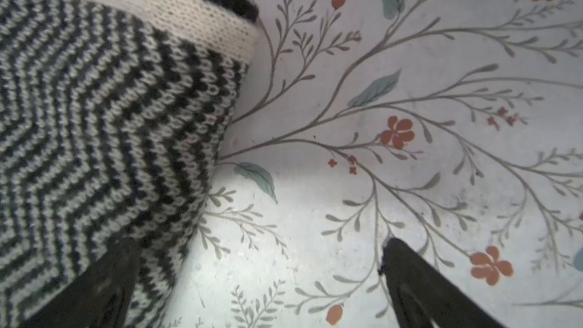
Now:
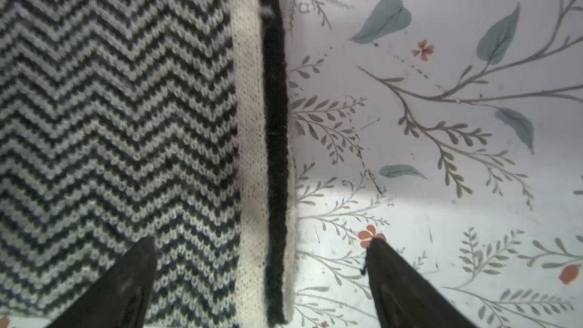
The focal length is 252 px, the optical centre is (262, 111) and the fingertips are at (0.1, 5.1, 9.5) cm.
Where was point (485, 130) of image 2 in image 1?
[229, 188]
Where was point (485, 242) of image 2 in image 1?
[252, 298]
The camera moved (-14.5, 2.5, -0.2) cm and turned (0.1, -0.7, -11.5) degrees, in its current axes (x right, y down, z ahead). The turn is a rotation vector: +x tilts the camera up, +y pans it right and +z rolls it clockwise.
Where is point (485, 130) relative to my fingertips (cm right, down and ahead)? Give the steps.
Same point in image 1: (229, 188)
Lens distortion: small
Without the rotation = (229, 188) rotated by (-0.1, 0.7, 11.5) degrees = (217, 181)
Parallax in x = 217 − 485 = -268 px
Pixels from centre = 217 − 262 = -45 px
Depth = (focal length × move right − pixels from centre × move ahead) / parallax = (252 × (-14.5) − (-45) × (-0.2)) / (-268) = (-3654 − 9) / (-268) = -3663 / (-268) = 13.7 cm
Right of the camera = (x − centre x) × depth / focal length = (485 − 262) × 13.7 / 252 = 12.1 cm
Down from the camera = (y − centre y) × depth / focal length = (130 − 111) × 13.7 / 252 = 1.0 cm
Offset = (right, down, depth) − fingertips = (12.1, 1.0, 13.7) − (0.1, 5.1, 9.5) = (12.0, -4.1, 4.2) cm
Between the fingers? no
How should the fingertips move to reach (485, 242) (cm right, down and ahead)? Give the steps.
Same point in image 1: (252, 298)
Lens distortion: small
Without the rotation = (252, 298) rotated by (-0.1, 0.7, 11.5) degrees = (218, 293)
Parallax in x = 218 − 485 = -267 px
Pixels from centre = 218 − 262 = -44 px
Depth = (focal length × move right − pixels from centre × move ahead) / parallax = (252 × (-14.5) − (-44) × (-0.2)) / (-267) = (-3654 − 8.8) / (-267) = -3662.8 / (-267) = 13.7 cm
Right of the camera ≈ 12.1 cm
Down from the camera ≈ 6.7 cm
Offset = (right, down, depth) − fingertips = (12.1, 6.7, 13.7) − (0.1, 5.1, 9.5) = (12.0, 1.6, 4.2) cm
Between the fingers? no
